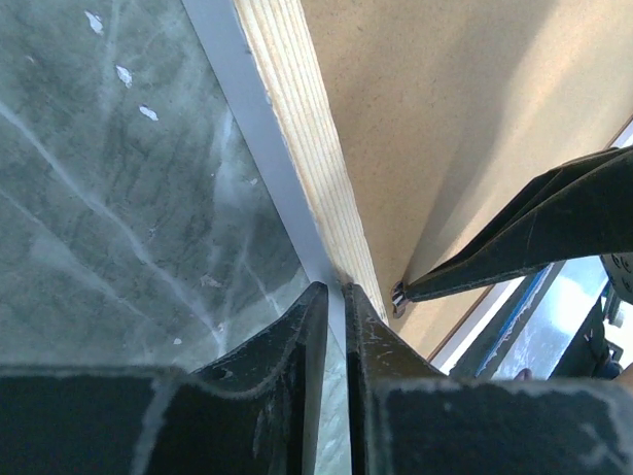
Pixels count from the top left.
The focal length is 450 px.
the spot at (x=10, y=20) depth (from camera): 3.1 in
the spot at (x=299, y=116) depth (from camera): 4.1 in
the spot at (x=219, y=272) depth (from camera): 5.3 in
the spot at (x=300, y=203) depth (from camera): 4.8 in
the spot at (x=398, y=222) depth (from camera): 6.7 in
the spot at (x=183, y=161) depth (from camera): 4.3 in
